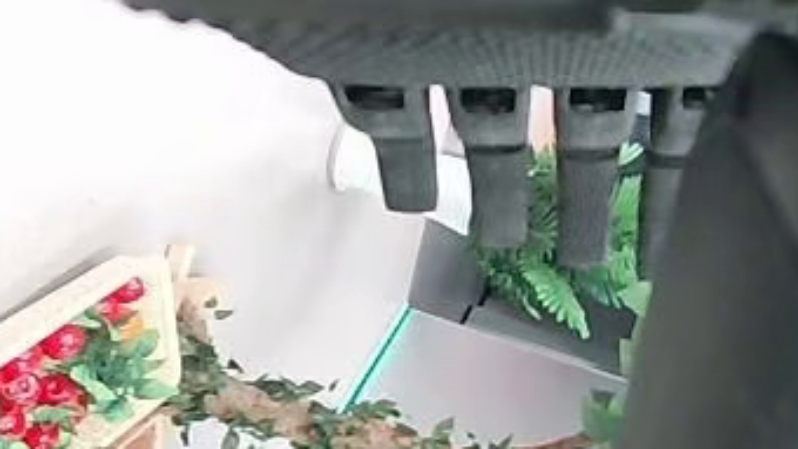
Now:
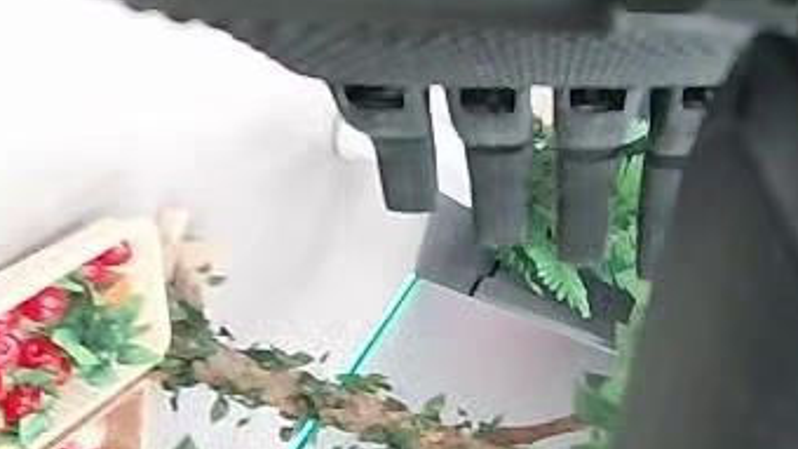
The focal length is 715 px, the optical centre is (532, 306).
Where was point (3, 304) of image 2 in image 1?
[23, 342]
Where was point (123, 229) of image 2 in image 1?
[135, 265]
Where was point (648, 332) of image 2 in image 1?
on the gripper
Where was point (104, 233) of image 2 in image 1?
[117, 271]
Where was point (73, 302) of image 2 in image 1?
[90, 338]
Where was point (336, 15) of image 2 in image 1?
on the gripper
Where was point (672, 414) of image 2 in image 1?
on the gripper
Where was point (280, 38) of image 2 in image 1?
on the gripper
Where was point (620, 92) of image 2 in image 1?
on the gripper
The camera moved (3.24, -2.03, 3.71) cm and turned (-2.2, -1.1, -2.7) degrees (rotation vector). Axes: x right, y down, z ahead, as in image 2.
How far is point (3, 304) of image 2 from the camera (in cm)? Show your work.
Match in image 1: (23, 342)
Lens distortion: small
With the camera's turn undone = (23, 342) rotated by (2.2, 1.1, 2.7) degrees = (43, 291)
Parallax in x = 43 - 3 = 40 px
Pixels from centre = 43 - 532 = -489 px
Depth = (focal length · move right - pixels from centre · move ahead) / parallax = (715 · 3.24 - (-489) · 3.71) / 40 = (2316.6 - (-1814.19)) / 40 = 4130.79 / 40 = 103.3 cm
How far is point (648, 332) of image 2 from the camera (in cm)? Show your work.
Match in image 1: it moves with the camera, so can't triangulate
Estimated depth ≈ 7.1 cm
